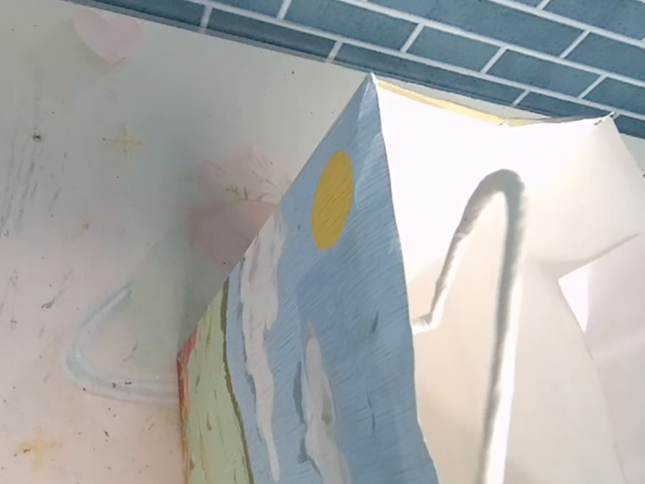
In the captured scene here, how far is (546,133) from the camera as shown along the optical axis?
236 millimetres

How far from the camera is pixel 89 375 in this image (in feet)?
1.286

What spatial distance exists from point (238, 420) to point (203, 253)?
20.6cm

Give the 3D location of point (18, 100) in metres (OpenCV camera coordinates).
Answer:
(-0.225, -0.094, 0.459)

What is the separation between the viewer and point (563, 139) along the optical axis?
0.238 meters

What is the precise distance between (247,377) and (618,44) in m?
0.543

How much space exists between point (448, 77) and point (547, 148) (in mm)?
433

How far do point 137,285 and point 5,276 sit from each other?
0.085 metres

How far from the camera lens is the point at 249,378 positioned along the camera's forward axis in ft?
0.848

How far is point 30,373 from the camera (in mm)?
379

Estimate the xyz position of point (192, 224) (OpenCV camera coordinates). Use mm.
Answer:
(-100, -9, 472)

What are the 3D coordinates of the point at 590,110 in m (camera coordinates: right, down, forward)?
(0.292, -0.129, 0.721)

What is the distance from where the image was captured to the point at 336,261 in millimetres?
194

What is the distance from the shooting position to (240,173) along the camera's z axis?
19.94 inches

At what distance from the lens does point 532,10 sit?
1.941 ft

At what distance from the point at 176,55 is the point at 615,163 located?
38.4 centimetres

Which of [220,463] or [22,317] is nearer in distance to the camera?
[220,463]

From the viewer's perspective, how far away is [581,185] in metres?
0.245

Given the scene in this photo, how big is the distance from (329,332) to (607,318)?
0.402 feet
